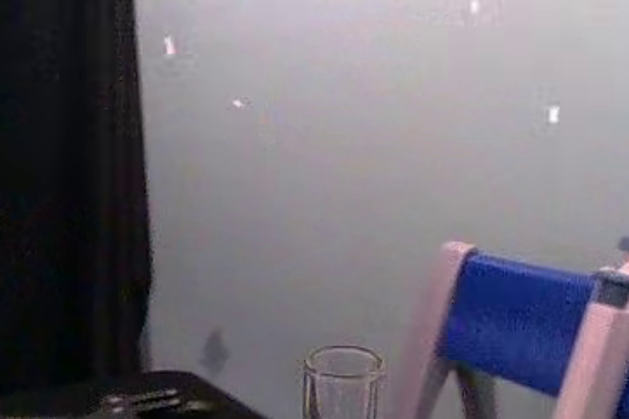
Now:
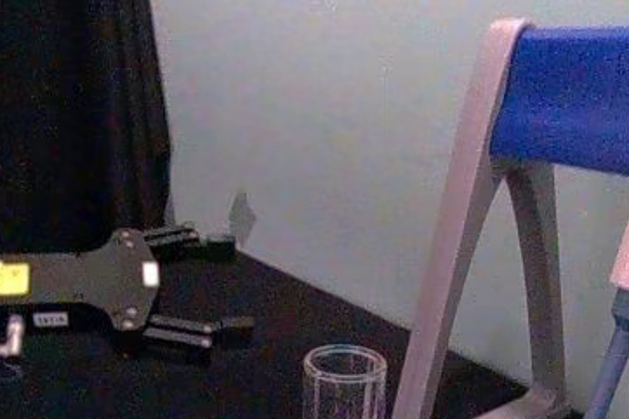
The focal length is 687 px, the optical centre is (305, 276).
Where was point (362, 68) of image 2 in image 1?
[334, 241]
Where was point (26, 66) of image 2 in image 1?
[24, 201]
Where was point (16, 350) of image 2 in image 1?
out of view
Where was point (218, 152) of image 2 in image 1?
[196, 292]
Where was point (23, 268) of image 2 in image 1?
out of view
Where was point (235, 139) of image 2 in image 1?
[214, 284]
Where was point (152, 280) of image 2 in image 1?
out of view
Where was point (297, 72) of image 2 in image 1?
[276, 234]
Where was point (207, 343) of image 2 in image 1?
out of view
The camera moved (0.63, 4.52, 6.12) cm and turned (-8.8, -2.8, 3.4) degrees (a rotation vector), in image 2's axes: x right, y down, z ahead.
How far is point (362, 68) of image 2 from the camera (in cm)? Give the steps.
In image 1: (334, 241)
Lens distortion: small
Corrected for the turn = (334, 241) rotated by (8.8, 2.8, -3.4) degrees = (363, 131)
Disparity in y = 131 − 68 = 63 px
Pixels from centre = 131 − 276 = -145 px
Depth = (focal length × move down − pixels from centre × move ahead) ÷ disparity = (687 × 4.52 − (-145) × 6.12) ÷ 63 = (3105.24 − (-887.4)) ÷ 63 = 3992.64 ÷ 63 = 63.4 cm
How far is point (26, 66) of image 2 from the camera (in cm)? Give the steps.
In image 1: (24, 201)
Lens distortion: small
Corrected for the turn = (24, 201) rotated by (8.8, 2.8, -3.4) degrees = (48, 110)
Disparity in y = 110 − 66 = 44 px
Pixels from centre = 110 − 276 = -166 px
Depth = (focal length × move down − pixels from centre × move ahead) ÷ disparity = (687 × 4.52 − (-166) × 6.12) ÷ 44 = (3105.24 − (-1015.92)) ÷ 44 = 4121.16 ÷ 44 = 93.7 cm
